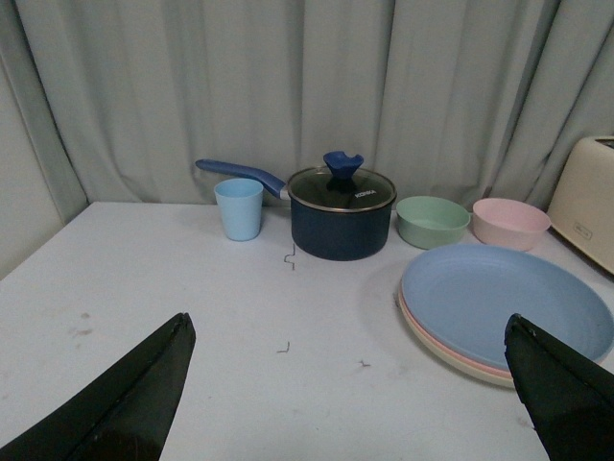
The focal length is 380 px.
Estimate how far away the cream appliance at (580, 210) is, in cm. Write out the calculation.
True size ≈ 18.2 cm
Edge pixels: (580, 139), (580, 251)
Size in pixels = 251 − 139 = 112 px
Depth = focal length × true size / size in pixels = 380 × 18.2 / 112 = 61.8 cm
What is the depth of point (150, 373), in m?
0.077
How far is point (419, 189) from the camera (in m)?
0.696
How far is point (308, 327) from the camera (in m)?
0.463
